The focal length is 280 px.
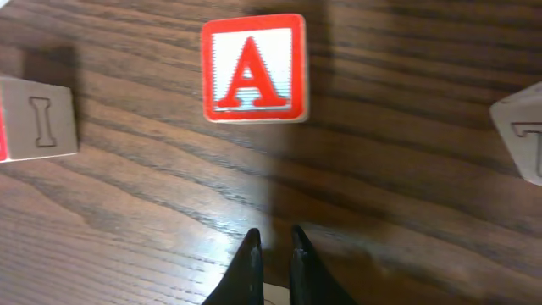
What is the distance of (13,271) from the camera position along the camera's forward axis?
137mm

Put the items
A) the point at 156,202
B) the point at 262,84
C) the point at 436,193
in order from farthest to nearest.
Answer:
the point at 156,202 → the point at 436,193 → the point at 262,84

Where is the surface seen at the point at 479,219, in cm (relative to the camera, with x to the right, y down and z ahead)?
(7.5, 2.4, 9.6)

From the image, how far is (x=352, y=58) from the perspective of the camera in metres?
0.10

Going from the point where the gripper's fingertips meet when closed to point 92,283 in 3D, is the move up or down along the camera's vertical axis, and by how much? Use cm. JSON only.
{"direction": "down", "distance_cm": 2.8}

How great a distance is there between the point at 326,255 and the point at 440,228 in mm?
43

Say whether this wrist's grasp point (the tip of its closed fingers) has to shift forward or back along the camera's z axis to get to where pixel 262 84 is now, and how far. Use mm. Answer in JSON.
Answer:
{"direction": "back", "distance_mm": 18}

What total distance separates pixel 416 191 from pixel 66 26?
0.16m

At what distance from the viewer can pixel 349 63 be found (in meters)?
0.10

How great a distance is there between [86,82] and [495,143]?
0.16 metres

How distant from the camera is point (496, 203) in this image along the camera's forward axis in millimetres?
95

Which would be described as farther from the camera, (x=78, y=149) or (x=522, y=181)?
(x=78, y=149)

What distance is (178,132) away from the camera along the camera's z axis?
115 millimetres

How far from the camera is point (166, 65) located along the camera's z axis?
114 mm

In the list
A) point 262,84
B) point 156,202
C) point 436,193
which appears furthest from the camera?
point 156,202

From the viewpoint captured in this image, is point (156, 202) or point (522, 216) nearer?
point (522, 216)

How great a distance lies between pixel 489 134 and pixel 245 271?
9.3cm

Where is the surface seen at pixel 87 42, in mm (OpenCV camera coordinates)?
(-80, -48, 120)

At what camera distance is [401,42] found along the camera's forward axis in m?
0.10

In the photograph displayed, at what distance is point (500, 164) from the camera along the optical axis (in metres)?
0.09

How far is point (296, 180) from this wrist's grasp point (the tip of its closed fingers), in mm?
29

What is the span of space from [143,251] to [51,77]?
3.53 inches

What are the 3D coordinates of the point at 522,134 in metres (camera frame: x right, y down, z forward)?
(0.078, -0.005, 0.084)

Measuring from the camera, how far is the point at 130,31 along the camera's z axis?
0.12 m

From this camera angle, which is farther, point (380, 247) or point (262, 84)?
point (380, 247)

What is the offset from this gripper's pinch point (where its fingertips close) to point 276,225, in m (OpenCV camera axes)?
(0.003, -0.005, 0.015)

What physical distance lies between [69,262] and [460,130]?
0.581 ft
